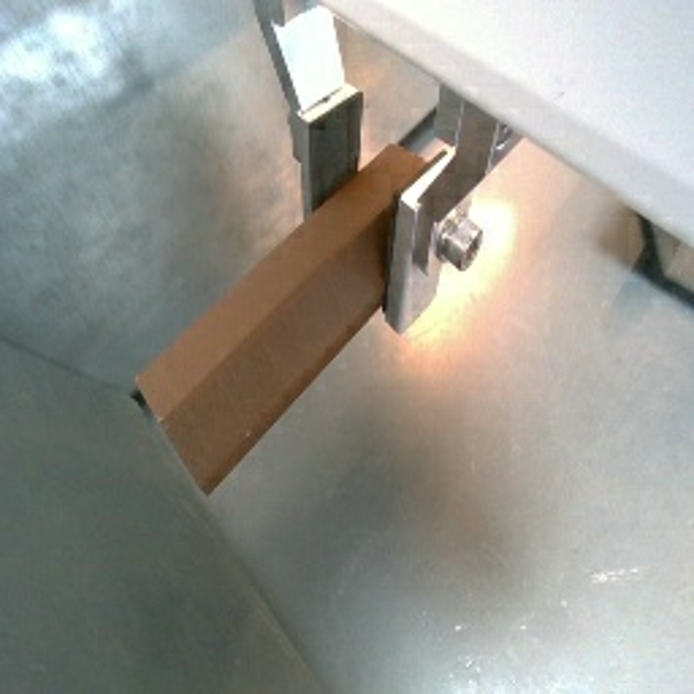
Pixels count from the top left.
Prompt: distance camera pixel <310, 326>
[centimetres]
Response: It's about 13.1 cm away.

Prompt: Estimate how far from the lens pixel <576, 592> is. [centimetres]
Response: Around 14.5 cm.

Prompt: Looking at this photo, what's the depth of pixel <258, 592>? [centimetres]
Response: Approximately 15.2 cm.

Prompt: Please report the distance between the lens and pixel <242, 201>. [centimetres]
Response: Roughly 21.2 cm from the viewpoint.

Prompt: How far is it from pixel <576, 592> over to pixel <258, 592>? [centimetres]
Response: They're about 11.1 cm apart.

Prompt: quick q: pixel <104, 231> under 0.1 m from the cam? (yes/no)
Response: No

